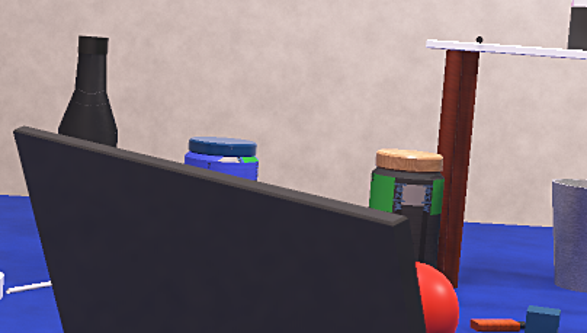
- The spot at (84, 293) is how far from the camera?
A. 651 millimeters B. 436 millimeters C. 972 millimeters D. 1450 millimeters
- A.
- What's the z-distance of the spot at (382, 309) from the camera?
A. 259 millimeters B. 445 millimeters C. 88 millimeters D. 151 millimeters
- B.
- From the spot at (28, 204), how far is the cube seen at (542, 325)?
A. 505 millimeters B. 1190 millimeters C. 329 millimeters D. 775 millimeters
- D.
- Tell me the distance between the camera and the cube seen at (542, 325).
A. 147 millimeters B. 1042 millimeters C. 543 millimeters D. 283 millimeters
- B.
